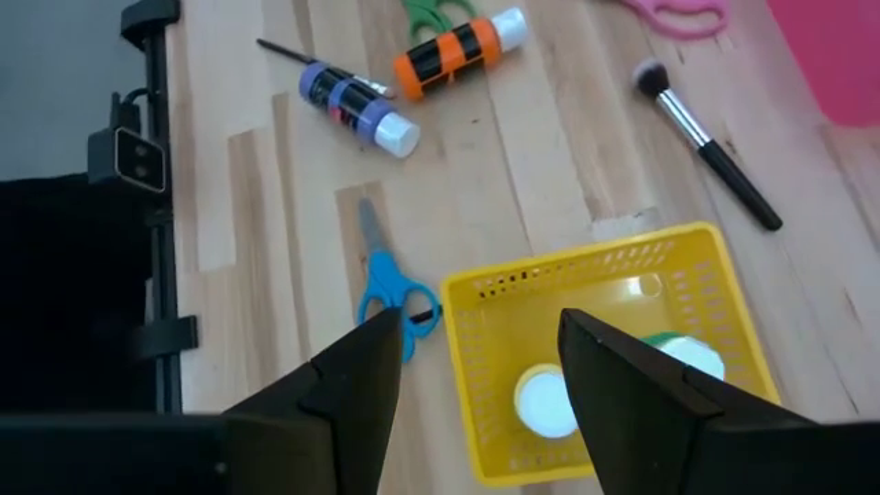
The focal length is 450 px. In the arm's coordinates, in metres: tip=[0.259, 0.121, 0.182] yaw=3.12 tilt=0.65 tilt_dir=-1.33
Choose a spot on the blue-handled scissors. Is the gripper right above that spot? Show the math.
Blue-handled scissors: at (389, 286)
Spot straight below the gripper: (513, 354)
Gap right in the image ≈ -0.083 m
Gap up in the image ≈ 0.045 m
Image right, in the arm's axes = (cos(yaw), sin(yaw)) = (cos(3.12), sin(3.12)) = (-1.000, 0.022)
Image up, in the arm's axes = (-sin(yaw), cos(yaw)) = (-0.022, -1.000)
Move = gap right × image right + gap up × image up = -0.083 × (-1.000, 0.022) + 0.045 × (-0.022, -1.000) = (0.082, -0.047) m
Goal = tip + move = (0.259, 0.121) + (0.082, -0.047) = (0.341, 0.074) m
Length of the move = √(0.082² + (-0.047)²) = 0.095 m
Lined up (within 0.02 m)? 0.095 ≥ 0.02, so no
